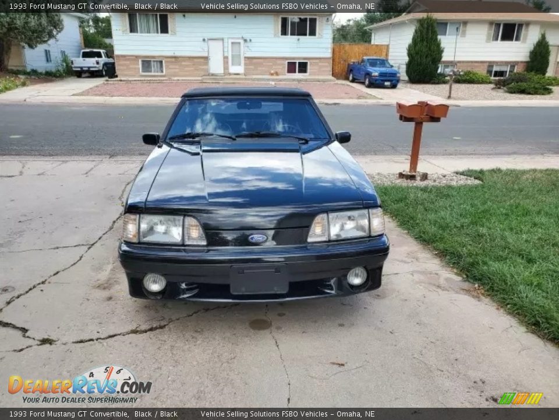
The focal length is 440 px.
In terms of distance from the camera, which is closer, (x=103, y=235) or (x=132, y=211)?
(x=132, y=211)

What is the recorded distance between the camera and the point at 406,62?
27375 millimetres

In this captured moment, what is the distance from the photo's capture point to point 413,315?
3193 mm

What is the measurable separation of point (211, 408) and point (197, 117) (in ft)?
8.68

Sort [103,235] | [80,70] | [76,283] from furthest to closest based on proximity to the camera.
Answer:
[80,70]
[103,235]
[76,283]

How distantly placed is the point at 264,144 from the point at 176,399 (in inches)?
82.8

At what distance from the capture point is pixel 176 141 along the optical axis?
12.7 feet

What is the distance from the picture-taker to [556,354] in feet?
9.12

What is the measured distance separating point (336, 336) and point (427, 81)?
2658 centimetres

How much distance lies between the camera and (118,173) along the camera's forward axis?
6949 mm

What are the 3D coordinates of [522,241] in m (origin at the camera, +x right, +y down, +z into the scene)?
(2.36, 0.30, 4.24)

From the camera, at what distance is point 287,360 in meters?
2.70

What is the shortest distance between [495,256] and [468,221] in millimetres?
885

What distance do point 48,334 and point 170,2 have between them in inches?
1050

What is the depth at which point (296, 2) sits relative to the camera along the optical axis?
26312mm

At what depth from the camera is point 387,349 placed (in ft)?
9.26

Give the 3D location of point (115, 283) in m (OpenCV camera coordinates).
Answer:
(-1.35, 0.60, 3.59)

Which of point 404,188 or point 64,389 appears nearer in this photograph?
point 64,389

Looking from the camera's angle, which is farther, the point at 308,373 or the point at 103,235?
the point at 103,235

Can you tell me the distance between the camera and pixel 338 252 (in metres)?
2.70

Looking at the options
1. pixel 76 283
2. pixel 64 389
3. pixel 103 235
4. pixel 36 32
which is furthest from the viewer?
pixel 36 32

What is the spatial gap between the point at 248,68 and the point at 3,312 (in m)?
25.5

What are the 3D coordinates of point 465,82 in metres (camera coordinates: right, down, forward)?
(11.29, -7.72, 26.53)
